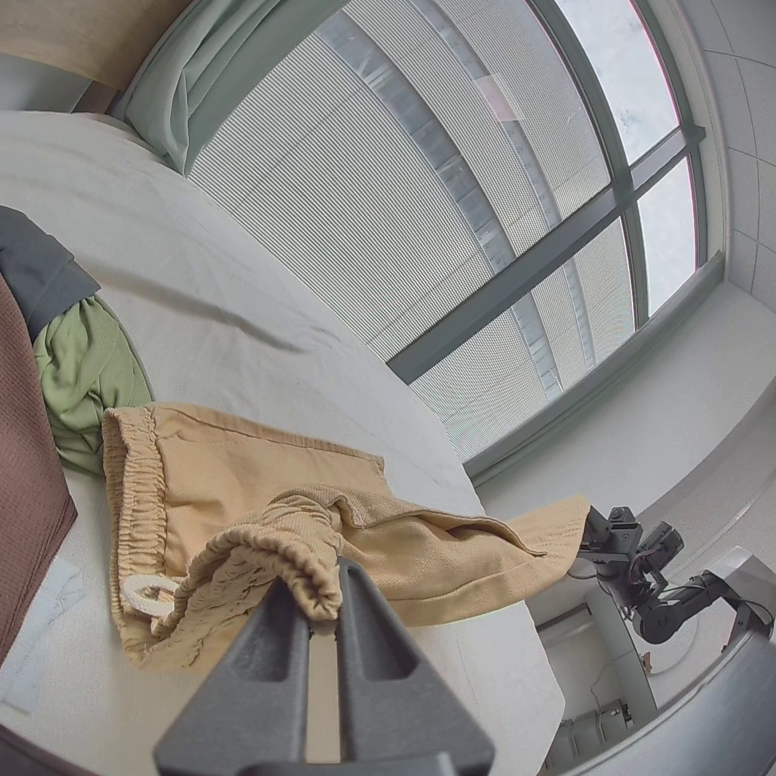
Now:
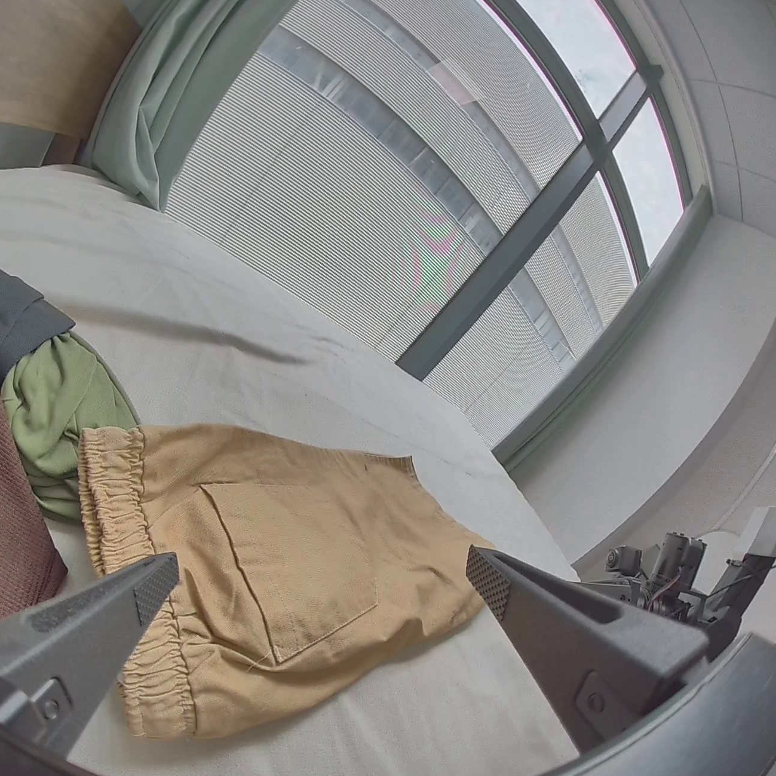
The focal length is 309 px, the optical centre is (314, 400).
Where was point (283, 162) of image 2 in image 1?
[314, 146]
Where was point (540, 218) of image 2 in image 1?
[556, 248]
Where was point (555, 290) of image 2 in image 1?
[556, 319]
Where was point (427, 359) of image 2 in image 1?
[418, 364]
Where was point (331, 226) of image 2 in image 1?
[350, 217]
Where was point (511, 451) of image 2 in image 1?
[485, 466]
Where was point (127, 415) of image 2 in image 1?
[142, 383]
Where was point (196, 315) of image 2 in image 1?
[209, 292]
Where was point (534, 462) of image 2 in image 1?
[505, 479]
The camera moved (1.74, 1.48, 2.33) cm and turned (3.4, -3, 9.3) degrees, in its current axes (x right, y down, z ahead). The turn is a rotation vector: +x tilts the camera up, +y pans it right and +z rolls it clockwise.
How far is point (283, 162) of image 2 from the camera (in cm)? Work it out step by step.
Same point in image 1: (314, 146)
Lens distortion: too large to triangulate
Estimated depth ≈ 88.2 cm
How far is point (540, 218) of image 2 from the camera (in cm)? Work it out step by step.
Same point in image 1: (556, 248)
Lens distortion: too large to triangulate
Estimated depth ≈ 108.3 cm
